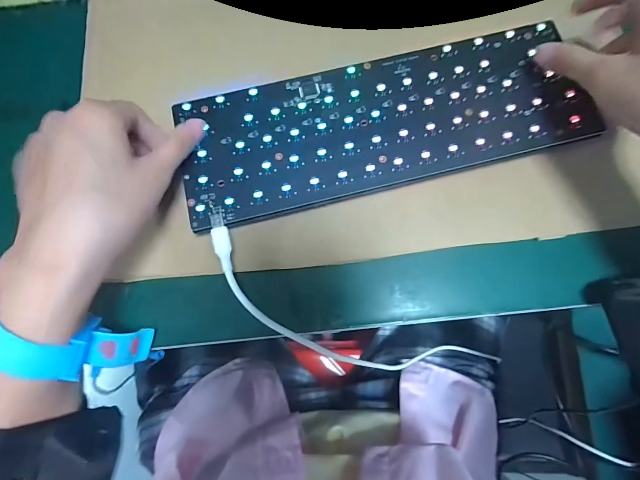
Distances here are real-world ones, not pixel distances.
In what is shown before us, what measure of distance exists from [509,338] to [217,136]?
0.579 meters

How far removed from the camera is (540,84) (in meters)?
0.236

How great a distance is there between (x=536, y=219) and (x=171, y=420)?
0.406 metres

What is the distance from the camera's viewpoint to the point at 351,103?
235 millimetres

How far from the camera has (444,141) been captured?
226 millimetres

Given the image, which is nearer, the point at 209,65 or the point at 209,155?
the point at 209,155

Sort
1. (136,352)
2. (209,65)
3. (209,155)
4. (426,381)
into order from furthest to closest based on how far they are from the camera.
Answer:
(426,381), (209,65), (209,155), (136,352)

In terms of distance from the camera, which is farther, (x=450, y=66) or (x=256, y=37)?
(x=256, y=37)

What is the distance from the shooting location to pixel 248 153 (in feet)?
0.749

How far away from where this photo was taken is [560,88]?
235mm

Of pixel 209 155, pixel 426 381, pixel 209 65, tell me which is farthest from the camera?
pixel 426 381

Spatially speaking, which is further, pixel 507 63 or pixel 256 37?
pixel 256 37

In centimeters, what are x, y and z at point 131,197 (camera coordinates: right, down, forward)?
(-10.2, -2.3, 18.2)

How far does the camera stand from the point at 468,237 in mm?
233

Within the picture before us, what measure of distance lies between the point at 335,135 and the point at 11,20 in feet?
0.975

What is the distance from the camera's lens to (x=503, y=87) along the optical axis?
0.236m

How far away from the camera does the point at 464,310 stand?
226mm

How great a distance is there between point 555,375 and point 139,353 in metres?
0.571

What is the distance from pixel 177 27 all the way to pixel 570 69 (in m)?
0.277

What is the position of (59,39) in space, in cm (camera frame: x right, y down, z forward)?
(-21.2, -16.3, 27.4)

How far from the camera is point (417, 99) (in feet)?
0.769

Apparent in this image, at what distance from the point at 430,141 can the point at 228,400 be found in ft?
1.078

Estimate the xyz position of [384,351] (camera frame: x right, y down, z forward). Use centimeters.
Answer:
(9.4, 16.2, 48.8)
